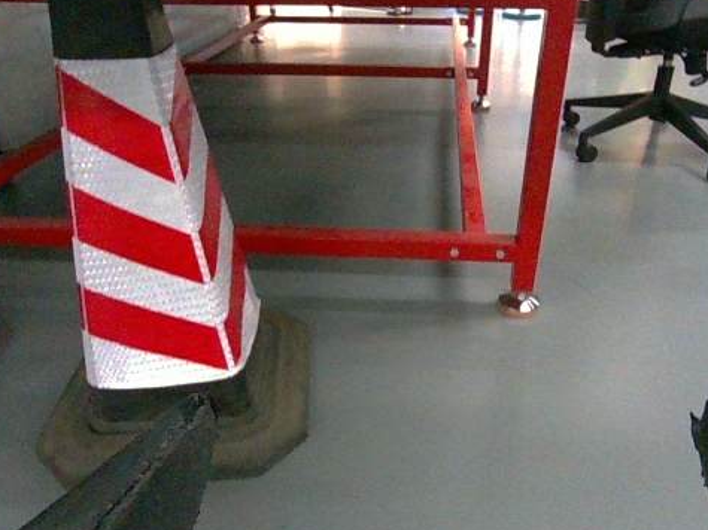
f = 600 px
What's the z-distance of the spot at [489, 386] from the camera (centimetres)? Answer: About 93 centimetres
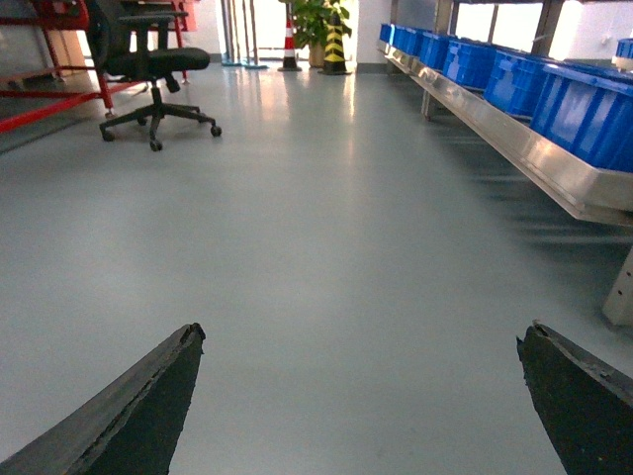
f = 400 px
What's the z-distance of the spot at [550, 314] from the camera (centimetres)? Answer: About 98 centimetres
